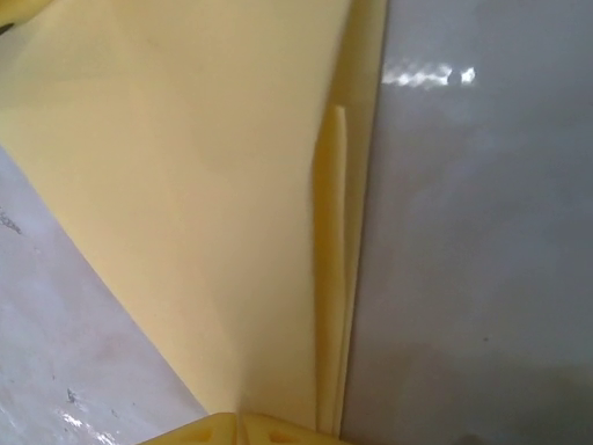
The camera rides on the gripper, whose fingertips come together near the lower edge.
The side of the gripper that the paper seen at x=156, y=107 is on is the left.
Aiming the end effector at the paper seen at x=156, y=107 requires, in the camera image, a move up.
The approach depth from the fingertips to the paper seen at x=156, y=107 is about 11 millimetres.
